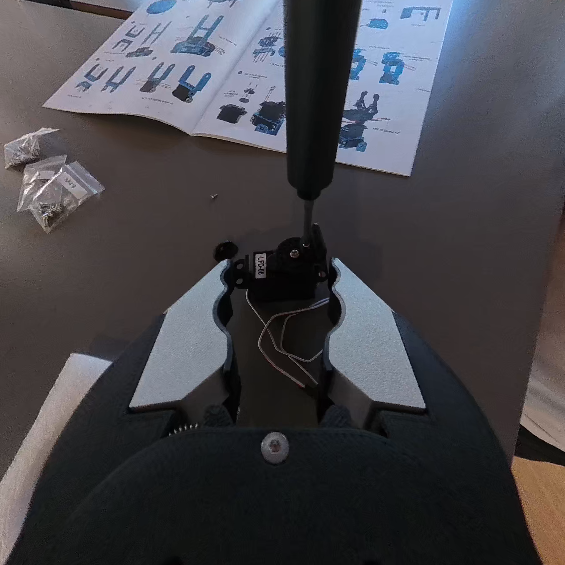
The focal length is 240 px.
> The silver screw located at (293, 252) is less than 70 mm from camera, true?
no
> Which has the larger depth value, the screwdriver located at (317, 91) or the loose screw located at (214, 196)?
loose screw
> I'd like the distance from the camera to the open instruction booklet located at (214, 77). I need it in millimeters. A rough figure will do. Leave out the unit.
259
